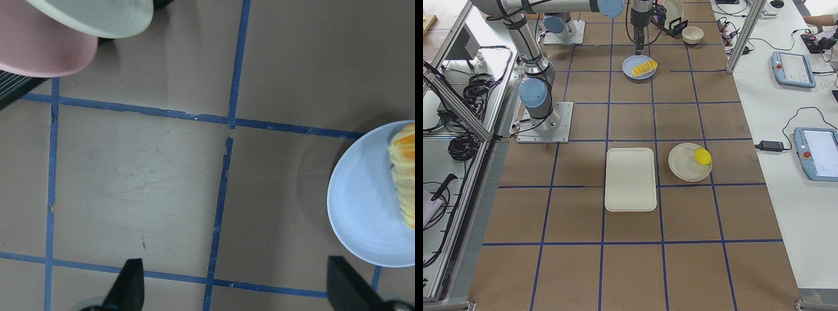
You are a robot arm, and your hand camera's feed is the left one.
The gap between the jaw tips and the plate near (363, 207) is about 33 cm.
